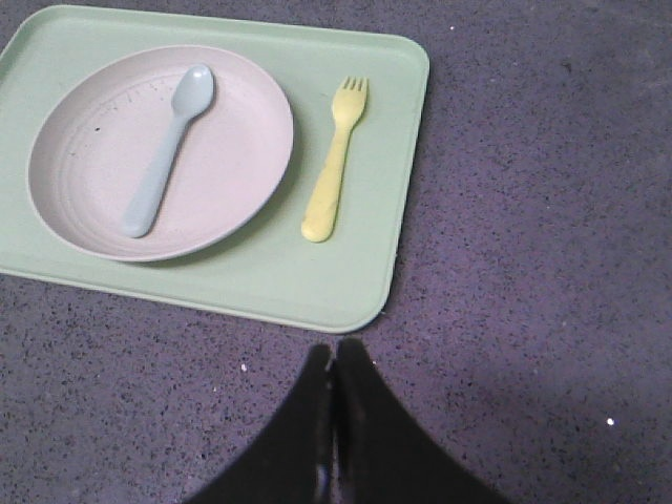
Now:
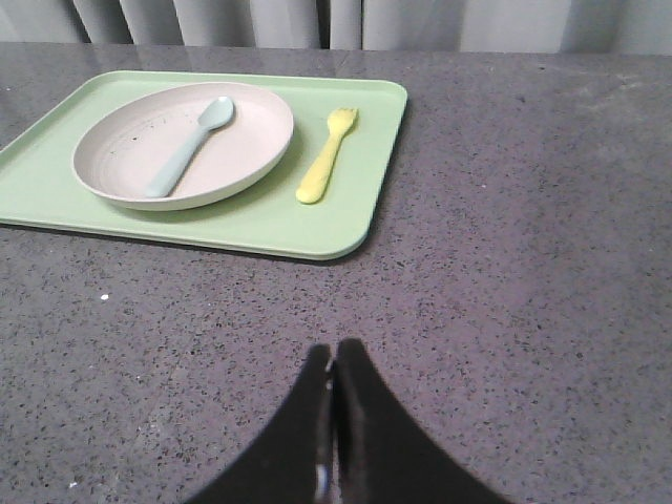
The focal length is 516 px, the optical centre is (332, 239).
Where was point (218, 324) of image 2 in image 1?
[228, 418]
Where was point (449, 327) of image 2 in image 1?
[481, 427]
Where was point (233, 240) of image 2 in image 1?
[234, 304]
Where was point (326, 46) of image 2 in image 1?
out of view
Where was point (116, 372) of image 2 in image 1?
[123, 481]
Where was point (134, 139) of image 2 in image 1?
[97, 130]
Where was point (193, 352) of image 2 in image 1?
[204, 456]
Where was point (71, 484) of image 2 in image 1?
out of view
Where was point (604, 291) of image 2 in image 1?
[649, 380]
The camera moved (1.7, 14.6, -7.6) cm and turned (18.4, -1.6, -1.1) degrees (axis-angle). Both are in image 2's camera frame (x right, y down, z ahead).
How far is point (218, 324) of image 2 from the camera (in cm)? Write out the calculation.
Same point in image 1: (228, 418)
Lens distortion: small
With the camera's turn undone = (228, 418) rotated by (-18.4, 1.6, 1.1) degrees = (219, 631)
Shift in y = 631 − 324 = 307 px
Pixels from centre = 631 − 239 = 392 px
Depth = (focal length × move down − pixels from centre × move ahead) / shift = (516 × 14.6 − 392 × (-7.6)) / 307 = (7533.6 − (-2979.2)) / 307 = 10512.8 / 307 = 34.2 cm
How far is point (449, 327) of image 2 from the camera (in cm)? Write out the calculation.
Same point in image 1: (481, 427)
Lens distortion: small
With the camera's turn undone = (481, 427) rotated by (-18.4, 1.6, 1.1) degrees = (522, 655)
Shift in y = 655 − 327 = 328 px
Pixels from centre = 655 − 239 = 416 px
Depth = (focal length × move down − pixels from centre × move ahead) / shift = (516 × 14.6 − 416 × (-7.6)) / 328 = (7533.6 − (-3161.6)) / 328 = 10695.2 / 328 = 32.6 cm
